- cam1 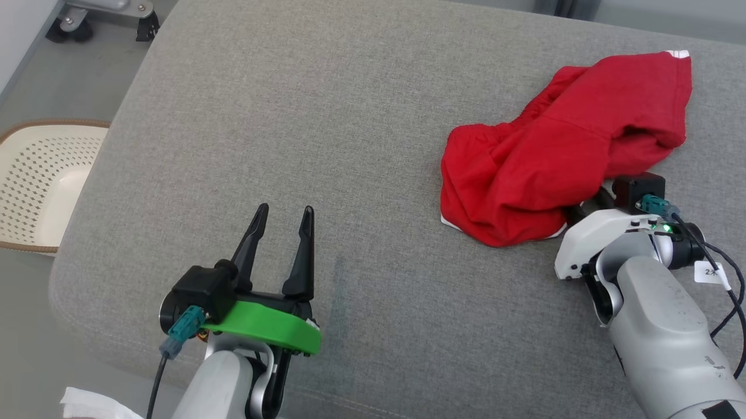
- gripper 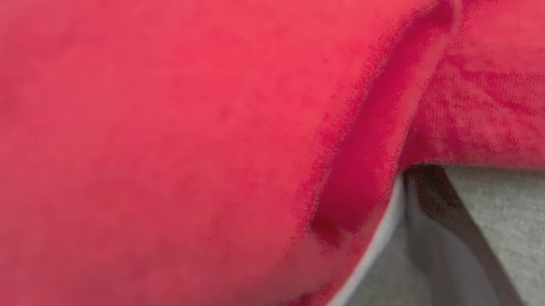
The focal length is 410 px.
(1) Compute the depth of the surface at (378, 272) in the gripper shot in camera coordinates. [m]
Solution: 0.087
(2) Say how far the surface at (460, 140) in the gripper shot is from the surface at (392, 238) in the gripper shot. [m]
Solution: 0.026
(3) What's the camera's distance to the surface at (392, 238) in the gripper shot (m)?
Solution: 0.089
